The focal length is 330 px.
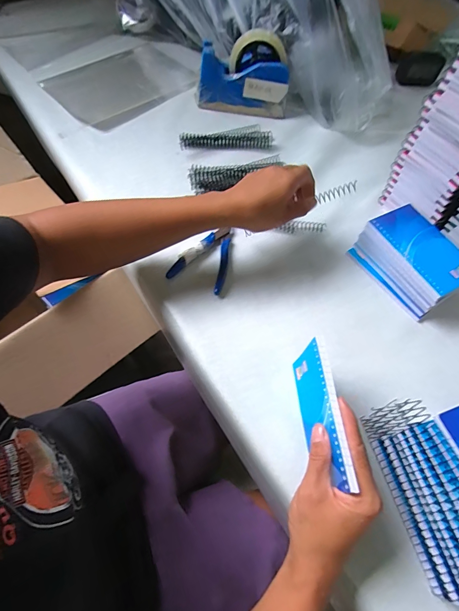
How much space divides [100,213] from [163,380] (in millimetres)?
279

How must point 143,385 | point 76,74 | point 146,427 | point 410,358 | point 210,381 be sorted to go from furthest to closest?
point 76,74
point 143,385
point 146,427
point 410,358
point 210,381

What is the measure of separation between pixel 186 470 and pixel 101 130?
1.791 feet

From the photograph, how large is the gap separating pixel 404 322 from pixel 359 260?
0.341ft

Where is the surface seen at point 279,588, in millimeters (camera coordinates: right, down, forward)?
(40, 223, 259)

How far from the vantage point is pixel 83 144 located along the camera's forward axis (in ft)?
1.73

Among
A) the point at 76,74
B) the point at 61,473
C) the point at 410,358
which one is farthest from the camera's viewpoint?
the point at 76,74

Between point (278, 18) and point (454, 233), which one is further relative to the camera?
point (278, 18)

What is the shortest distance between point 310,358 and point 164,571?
267 mm

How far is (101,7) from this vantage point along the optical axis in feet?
2.28

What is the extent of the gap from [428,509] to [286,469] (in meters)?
0.12

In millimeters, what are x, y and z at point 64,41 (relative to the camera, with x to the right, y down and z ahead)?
(-332, -530, 659)

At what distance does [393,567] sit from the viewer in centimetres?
29.3

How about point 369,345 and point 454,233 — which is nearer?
point 369,345

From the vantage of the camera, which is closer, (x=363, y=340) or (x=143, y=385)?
(x=363, y=340)

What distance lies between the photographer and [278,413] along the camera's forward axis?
1.148ft

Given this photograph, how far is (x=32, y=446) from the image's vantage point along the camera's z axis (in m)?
0.24

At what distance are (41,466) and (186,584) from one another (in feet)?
0.72

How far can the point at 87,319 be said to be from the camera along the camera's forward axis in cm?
55.2

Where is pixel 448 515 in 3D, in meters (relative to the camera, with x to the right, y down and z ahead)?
(0.176, 0.169, 0.263)

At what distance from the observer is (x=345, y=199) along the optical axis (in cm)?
50.9

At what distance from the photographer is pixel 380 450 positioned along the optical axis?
33.2 cm

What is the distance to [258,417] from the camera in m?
0.35
